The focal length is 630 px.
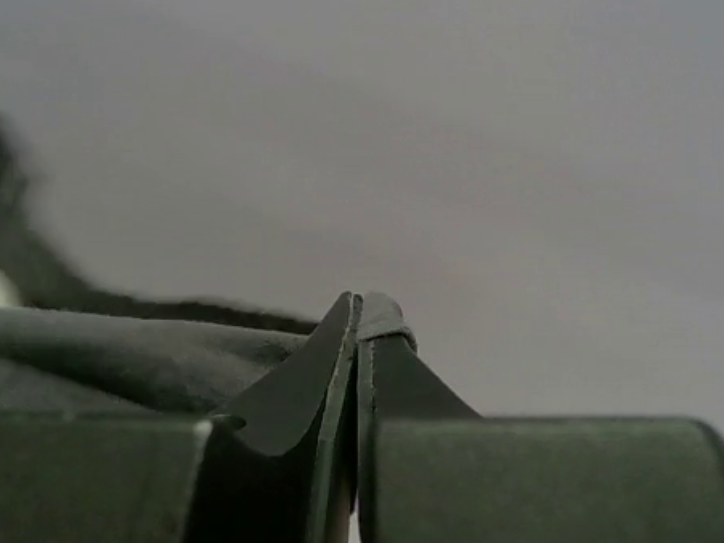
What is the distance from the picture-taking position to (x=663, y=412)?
46.3 cm

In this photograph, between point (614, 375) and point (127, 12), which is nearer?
point (127, 12)

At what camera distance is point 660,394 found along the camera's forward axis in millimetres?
456

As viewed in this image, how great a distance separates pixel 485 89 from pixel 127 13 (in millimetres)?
208

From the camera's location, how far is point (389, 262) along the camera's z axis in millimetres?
424

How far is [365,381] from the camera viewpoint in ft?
0.311

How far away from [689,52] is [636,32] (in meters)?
0.033

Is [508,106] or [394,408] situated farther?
[508,106]

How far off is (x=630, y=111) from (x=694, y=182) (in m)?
0.064

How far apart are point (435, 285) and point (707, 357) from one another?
0.664 feet

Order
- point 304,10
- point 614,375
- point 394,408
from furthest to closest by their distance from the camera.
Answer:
point 614,375 → point 304,10 → point 394,408

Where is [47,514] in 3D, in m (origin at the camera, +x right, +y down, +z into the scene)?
(-0.016, 0.012, 0.032)

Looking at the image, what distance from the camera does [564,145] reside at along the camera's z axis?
37.4 centimetres

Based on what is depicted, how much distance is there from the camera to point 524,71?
1.163ft

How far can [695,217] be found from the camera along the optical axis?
0.389 meters

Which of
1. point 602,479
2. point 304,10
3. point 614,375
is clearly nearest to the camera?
point 602,479

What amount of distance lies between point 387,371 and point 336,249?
1.078 ft

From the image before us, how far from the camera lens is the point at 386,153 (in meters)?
0.387

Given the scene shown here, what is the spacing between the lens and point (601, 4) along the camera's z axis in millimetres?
331

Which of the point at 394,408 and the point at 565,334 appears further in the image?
the point at 565,334

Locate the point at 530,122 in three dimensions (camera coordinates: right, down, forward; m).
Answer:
(0.101, -0.089, 0.370)

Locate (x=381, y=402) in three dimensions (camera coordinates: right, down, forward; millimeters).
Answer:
(3, 17, 85)
